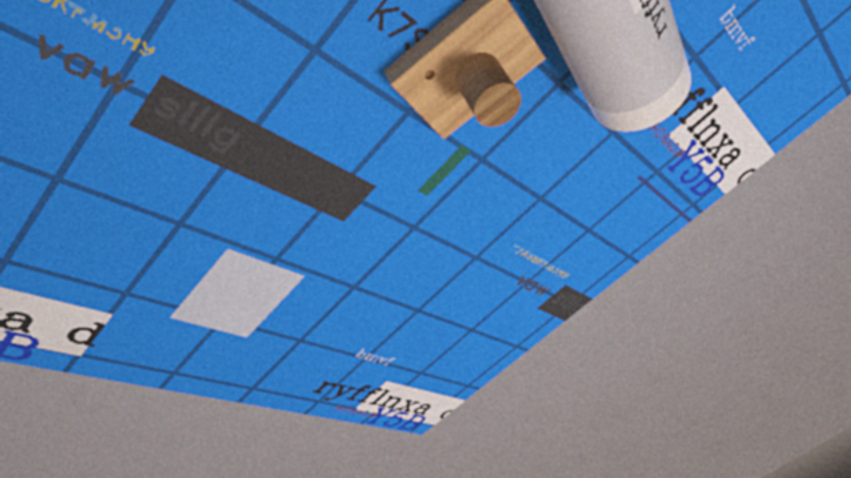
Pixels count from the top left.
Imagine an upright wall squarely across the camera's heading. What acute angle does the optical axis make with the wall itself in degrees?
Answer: About 48°
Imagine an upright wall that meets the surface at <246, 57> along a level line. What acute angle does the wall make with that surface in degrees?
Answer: About 90°
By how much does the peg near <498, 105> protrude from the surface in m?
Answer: About 0.027 m
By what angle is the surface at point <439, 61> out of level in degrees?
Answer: About 0°
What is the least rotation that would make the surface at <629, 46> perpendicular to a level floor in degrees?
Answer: About 83°
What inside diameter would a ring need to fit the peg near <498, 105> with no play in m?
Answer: About 0.022 m
